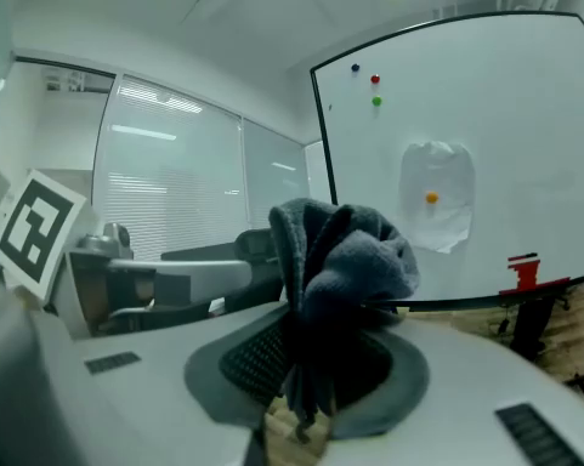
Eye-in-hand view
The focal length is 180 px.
What is the distance between the camera and the bunched dark blue cloth near column 340, row 261? In centimeters, please. Tell me briefly.
I'd estimate 8.1 cm.
Can you tell how far point column 256, row 200 is from the camera? In centimeters, please. Tell me briefly.
198.6 cm, roughly.
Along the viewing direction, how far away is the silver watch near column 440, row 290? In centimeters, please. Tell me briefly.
I don't see any silver watch in this image.
Tell me how far into the scene point column 302, row 68 sits, measured from the camera. In centimeters, please. Tell me briefly.
It's 233.5 cm away.
